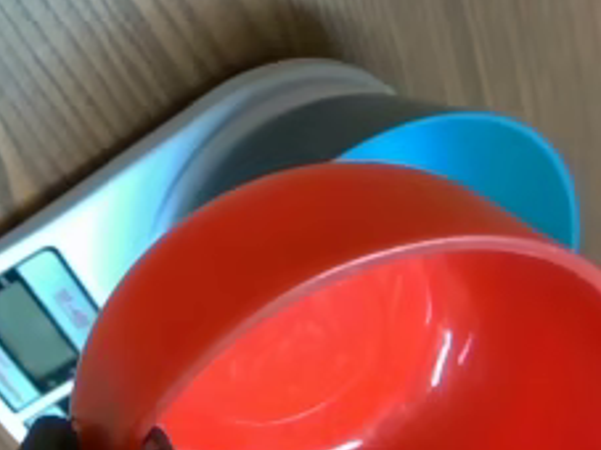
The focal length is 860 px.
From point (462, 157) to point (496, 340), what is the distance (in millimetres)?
220

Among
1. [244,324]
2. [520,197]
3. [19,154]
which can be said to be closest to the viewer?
[244,324]

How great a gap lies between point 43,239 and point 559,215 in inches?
7.61

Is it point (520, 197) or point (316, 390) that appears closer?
point (316, 390)

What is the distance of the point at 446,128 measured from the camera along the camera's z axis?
31.8cm

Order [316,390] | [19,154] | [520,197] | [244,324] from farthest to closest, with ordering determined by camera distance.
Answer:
[520,197] > [19,154] > [316,390] > [244,324]

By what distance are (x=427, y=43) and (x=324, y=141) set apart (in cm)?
15.2

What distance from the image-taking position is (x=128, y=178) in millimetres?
326

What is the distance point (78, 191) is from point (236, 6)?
0.323 feet

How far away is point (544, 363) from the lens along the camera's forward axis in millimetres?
129

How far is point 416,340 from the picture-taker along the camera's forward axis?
5.23 inches

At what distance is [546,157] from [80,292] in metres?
0.178

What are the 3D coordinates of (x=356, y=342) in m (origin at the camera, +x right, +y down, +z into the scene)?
(0.007, 0.017, 0.129)

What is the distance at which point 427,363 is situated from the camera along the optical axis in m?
0.136

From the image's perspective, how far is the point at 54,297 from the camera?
33.2 centimetres

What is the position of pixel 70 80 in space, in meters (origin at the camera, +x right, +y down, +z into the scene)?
(-0.087, -0.055, 0.315)

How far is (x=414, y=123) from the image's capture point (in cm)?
27.9

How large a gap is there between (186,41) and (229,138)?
0.150 feet

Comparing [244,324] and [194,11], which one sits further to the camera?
[194,11]

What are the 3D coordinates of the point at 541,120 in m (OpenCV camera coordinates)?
(0.123, -0.056, 0.487)

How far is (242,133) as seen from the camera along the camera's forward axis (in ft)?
1.048

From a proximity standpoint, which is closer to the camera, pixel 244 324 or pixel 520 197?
pixel 244 324

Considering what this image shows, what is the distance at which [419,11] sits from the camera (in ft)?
1.321
